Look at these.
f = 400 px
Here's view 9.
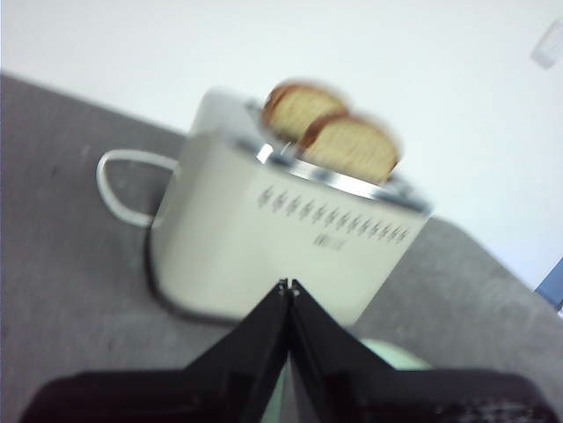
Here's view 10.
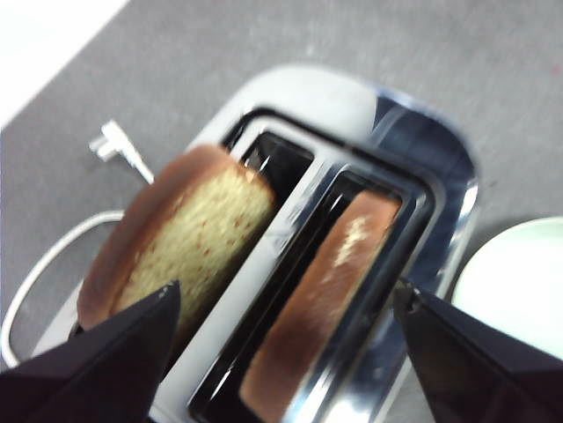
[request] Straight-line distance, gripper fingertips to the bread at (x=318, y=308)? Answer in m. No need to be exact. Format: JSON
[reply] {"answer_m": 0.02}
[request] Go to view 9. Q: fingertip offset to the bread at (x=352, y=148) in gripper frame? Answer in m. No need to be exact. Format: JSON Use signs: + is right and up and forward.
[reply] {"right_m": 0.06, "up_m": 0.00, "forward_m": 0.23}
